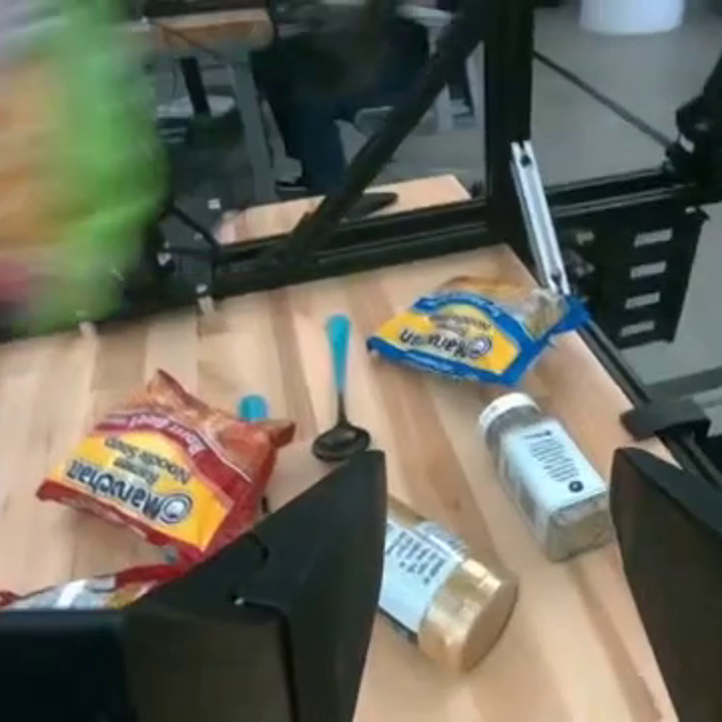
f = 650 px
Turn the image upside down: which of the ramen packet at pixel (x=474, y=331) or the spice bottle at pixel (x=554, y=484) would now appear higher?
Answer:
The spice bottle.
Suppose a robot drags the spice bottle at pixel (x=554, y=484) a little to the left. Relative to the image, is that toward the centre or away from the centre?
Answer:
Toward the centre.
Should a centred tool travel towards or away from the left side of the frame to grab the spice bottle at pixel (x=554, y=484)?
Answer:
Away from.
